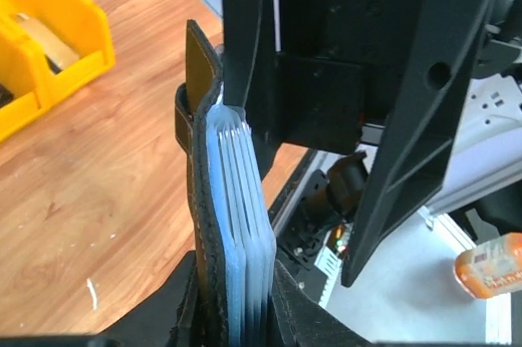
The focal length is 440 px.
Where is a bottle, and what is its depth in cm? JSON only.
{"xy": [510, 263], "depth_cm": 80.8}
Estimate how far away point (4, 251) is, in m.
0.420
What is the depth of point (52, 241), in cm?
45.1
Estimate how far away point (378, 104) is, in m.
0.201
